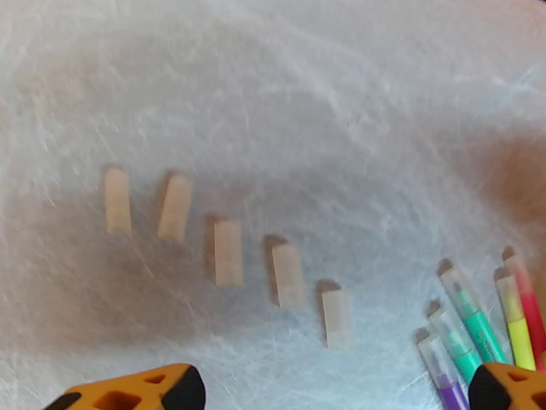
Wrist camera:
**How far is the green pen at 453,280 from me, looking through this camera (centimetres)?**
Roughly 23.5cm

**How far to the side of the end effector does the green pen at 453,280 lie (centimetres)?**
9.6cm right

**What's the distance from the claw tips to the translucent pen cap at 434,354 (centimetres)?**
Roughly 15.0cm

